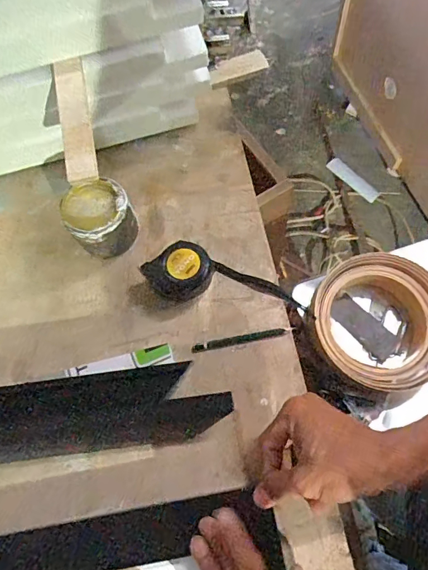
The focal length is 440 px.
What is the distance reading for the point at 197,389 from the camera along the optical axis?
455 mm

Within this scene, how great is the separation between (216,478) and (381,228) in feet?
3.743

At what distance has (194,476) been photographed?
1.400ft

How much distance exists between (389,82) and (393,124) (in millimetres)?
136

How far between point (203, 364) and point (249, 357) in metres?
0.049

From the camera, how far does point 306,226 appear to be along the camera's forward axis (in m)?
1.387

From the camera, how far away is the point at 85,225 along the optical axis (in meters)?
0.469

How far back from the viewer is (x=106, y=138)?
53.6 cm

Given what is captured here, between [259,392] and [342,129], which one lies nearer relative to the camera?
[259,392]

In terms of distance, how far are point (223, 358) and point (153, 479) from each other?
0.444 ft

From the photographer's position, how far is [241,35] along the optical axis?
164.2cm

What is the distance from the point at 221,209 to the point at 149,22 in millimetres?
204

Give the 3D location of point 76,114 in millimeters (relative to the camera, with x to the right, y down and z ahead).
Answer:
(-130, -162, 420)

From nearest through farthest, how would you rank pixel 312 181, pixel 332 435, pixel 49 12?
1. pixel 332 435
2. pixel 49 12
3. pixel 312 181

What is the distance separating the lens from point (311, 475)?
1.134ft

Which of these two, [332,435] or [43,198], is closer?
[332,435]

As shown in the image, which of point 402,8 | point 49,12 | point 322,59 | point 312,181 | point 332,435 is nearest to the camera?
point 332,435

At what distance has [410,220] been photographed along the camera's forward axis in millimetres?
1393

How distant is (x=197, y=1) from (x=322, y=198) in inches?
41.67

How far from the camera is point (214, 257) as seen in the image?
0.510m

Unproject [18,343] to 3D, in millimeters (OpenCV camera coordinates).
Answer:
(-209, 62, 473)

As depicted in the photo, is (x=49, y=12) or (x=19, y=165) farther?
(x=19, y=165)

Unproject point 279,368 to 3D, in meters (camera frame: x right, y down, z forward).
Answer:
(0.068, 0.087, 0.458)
